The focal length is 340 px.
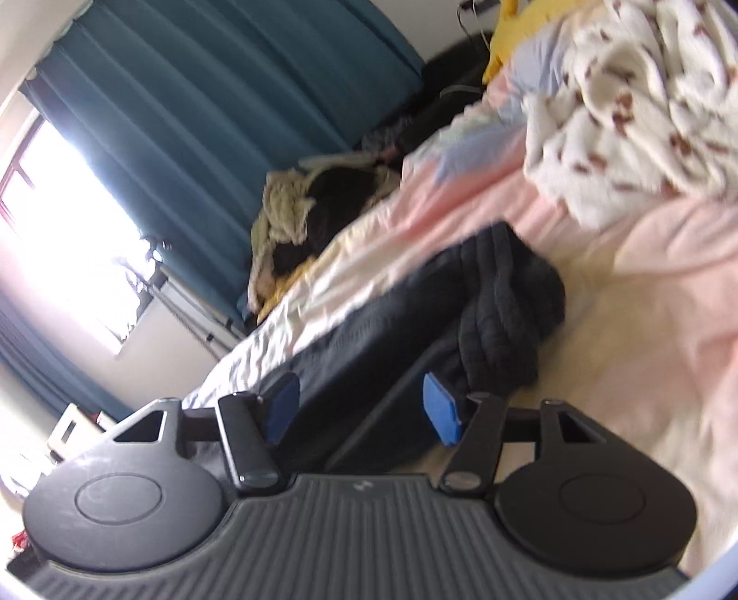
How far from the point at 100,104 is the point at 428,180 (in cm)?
171.8

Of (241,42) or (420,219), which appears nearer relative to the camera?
(420,219)

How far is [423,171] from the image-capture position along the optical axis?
486 mm

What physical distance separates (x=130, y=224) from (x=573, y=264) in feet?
6.25

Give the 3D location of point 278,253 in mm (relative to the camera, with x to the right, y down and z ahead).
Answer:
(-341, -183, 1367)

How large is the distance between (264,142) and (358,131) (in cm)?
47.4

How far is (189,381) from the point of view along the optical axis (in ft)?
5.81

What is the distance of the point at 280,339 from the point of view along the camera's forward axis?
57.6cm

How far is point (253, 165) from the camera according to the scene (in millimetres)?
1501

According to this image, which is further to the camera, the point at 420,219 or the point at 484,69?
the point at 484,69

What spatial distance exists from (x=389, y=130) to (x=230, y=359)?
1271 millimetres

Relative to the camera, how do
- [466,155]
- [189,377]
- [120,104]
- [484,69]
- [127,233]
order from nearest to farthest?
[466,155] < [484,69] < [120,104] < [127,233] < [189,377]

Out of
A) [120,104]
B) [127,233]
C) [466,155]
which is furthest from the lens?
[127,233]

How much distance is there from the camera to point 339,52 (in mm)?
1433

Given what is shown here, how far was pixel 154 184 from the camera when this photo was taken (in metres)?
1.36

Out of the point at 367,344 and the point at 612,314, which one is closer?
the point at 612,314

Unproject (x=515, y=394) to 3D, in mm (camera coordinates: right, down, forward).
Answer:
(110, 69, 225)

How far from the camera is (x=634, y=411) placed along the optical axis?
0.15 metres

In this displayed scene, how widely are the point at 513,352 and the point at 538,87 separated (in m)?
0.52

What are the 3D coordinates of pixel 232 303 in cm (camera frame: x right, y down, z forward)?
(-62.5, 2.5, 157.6)

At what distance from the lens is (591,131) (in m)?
0.25

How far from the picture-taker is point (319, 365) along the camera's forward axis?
32.1 centimetres

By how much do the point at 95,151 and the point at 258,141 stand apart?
864 millimetres
